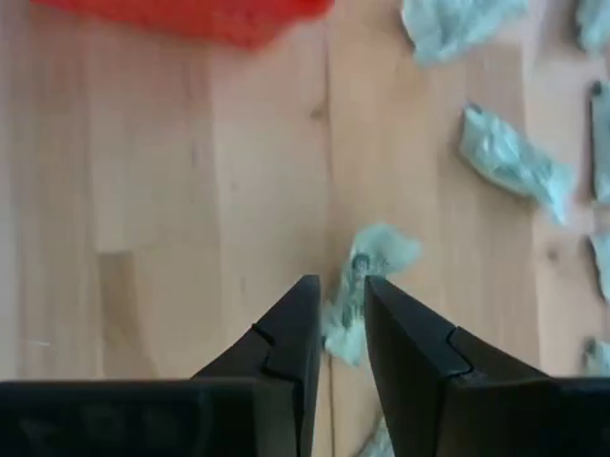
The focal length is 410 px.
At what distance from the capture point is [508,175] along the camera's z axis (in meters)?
0.17

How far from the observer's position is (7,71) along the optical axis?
145 mm

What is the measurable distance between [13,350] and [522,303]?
0.655ft

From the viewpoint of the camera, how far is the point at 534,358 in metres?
0.18

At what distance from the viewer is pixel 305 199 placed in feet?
0.54

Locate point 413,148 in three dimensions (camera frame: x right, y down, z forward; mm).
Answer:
(45, -33, 171)

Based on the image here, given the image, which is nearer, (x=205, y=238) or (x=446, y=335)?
(x=446, y=335)

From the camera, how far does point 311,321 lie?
7.9cm

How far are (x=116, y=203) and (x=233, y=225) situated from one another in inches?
1.68

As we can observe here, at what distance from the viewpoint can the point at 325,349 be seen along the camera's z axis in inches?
6.48

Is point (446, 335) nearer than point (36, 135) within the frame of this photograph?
Yes

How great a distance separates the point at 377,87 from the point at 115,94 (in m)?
0.10

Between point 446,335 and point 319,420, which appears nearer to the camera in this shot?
point 446,335

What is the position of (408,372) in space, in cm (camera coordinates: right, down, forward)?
(1.9, 2.6, 7.6)

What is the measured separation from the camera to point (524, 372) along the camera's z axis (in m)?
0.06

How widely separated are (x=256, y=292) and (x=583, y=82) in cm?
17.3

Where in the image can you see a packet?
(355, 292)

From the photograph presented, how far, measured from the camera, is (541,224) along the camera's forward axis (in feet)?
0.59
